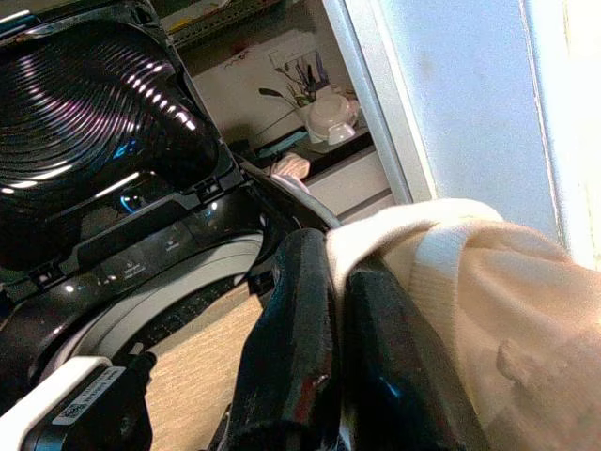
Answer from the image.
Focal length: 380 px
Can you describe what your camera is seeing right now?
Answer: Dark gripper jaws hold a cream cloth beside a black top-loading washing machine, with a pale blue panel on the right and a cluttered shelf in the background.
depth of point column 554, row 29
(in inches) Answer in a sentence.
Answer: The depth of point column 554, row 29 is 6.8in.
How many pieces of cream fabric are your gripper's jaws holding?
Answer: One
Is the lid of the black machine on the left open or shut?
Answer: The lid is open.
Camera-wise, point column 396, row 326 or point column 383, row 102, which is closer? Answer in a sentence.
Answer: Between point column 396, row 326 and point column 383, row 102, the one that comes first in depth is point column 396, row 326.
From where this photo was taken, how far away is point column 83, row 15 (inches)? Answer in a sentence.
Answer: Along the camera's viewing axis, point column 83, row 15 is 22.5in out.
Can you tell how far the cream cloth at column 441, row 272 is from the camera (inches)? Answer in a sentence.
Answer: As far as I can tell, the cream cloth at column 441, row 272 is 3.2in from the camera.
